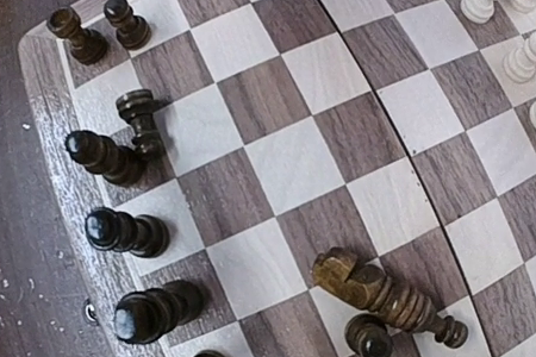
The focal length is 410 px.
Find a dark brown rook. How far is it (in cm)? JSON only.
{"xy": [88, 43], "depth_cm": 16.0}
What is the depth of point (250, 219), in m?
0.155
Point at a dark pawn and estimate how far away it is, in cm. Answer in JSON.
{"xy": [147, 315], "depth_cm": 10.5}
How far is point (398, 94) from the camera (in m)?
0.156
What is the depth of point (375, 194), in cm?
15.2
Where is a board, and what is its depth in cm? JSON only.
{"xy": [276, 45], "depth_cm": 16.2}
